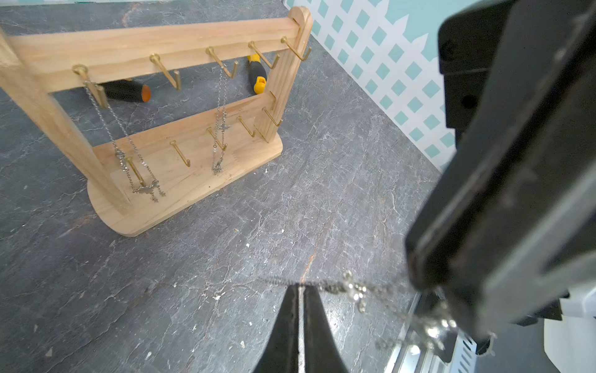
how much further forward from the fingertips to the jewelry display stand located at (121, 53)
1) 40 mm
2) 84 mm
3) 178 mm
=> 2
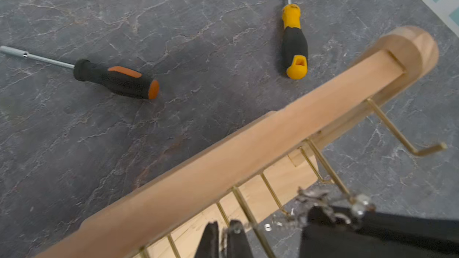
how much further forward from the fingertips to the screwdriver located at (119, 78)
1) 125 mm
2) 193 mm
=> 2
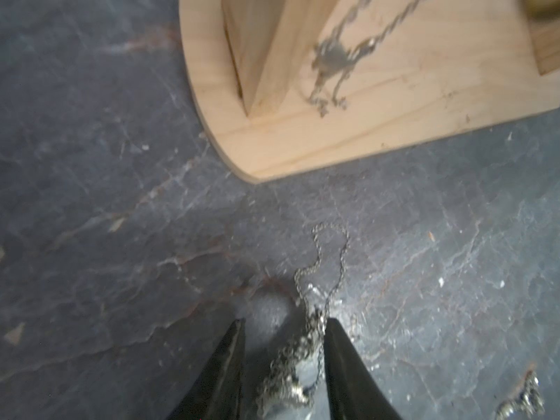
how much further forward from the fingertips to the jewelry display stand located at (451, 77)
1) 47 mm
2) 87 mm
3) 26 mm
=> 2
